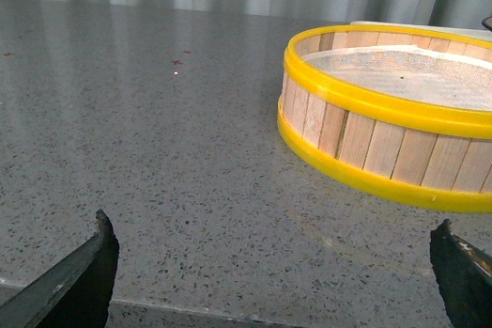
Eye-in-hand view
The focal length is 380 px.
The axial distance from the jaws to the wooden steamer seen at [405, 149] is 11.9 cm.
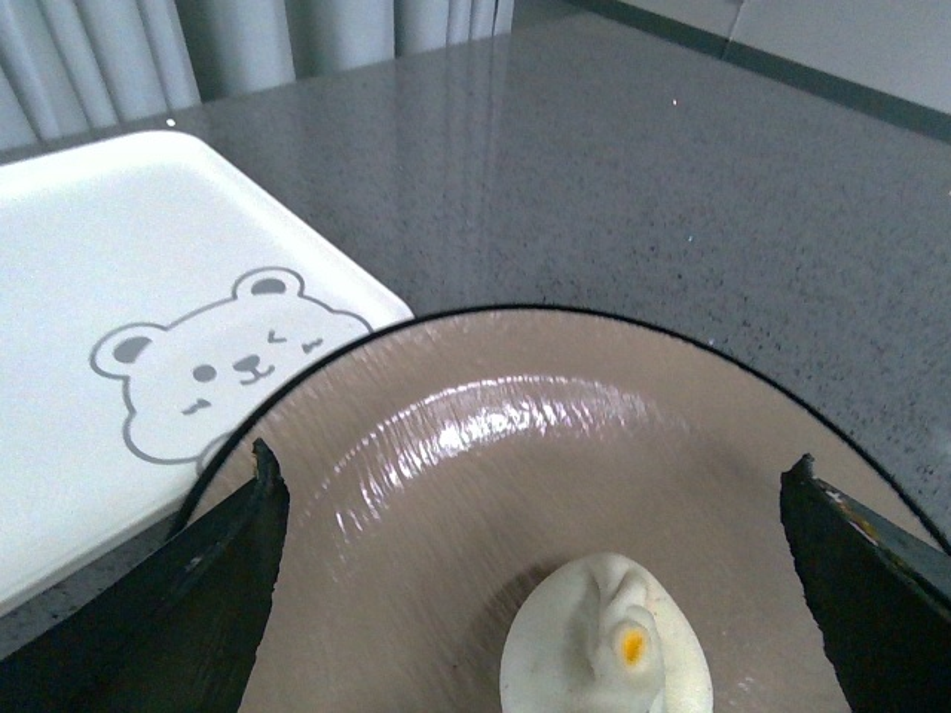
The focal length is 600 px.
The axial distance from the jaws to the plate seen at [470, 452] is 8.9 cm.
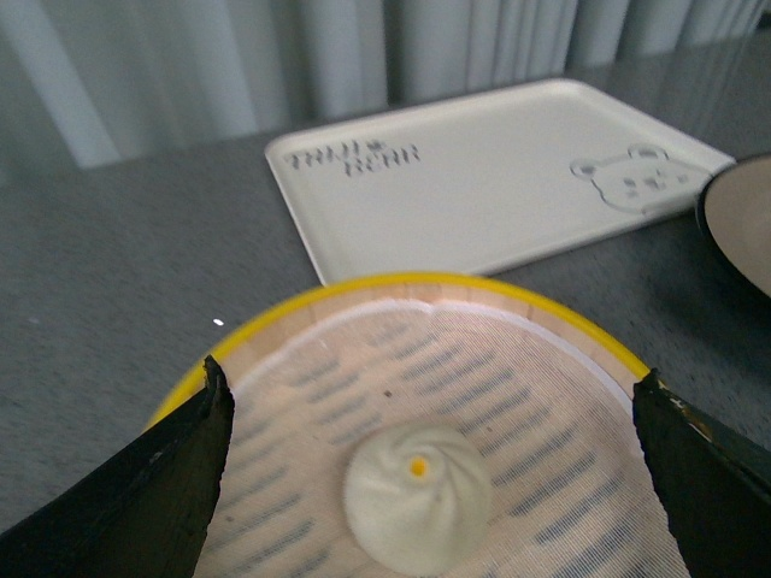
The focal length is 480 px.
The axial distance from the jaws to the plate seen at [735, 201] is 23.8 cm.
